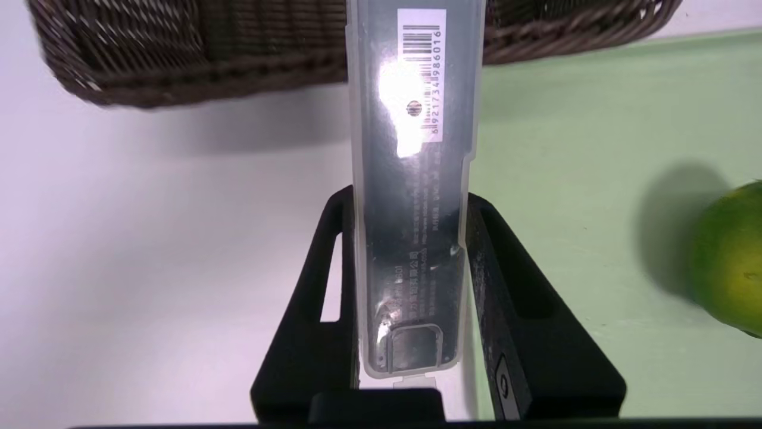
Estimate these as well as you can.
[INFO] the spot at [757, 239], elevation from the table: 2 inches
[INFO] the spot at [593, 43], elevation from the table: 4 inches
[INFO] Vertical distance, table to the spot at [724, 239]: 2 inches
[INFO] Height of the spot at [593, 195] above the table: 0 inches
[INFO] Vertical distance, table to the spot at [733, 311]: 2 inches
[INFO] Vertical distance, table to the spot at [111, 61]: 3 inches
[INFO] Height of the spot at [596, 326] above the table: 0 inches
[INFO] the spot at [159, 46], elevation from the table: 2 inches
